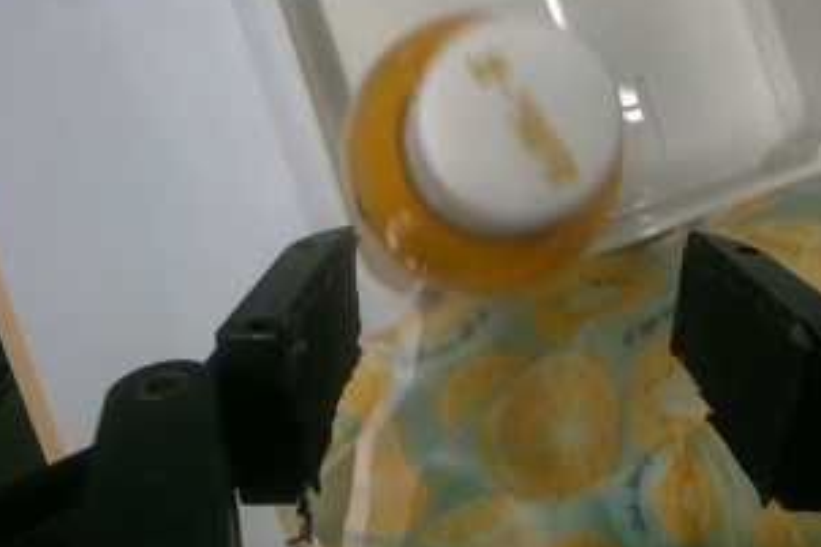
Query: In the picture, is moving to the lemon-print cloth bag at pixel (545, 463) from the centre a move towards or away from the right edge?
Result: Towards.
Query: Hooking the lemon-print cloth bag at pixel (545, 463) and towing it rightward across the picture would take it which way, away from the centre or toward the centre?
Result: Away from the centre.
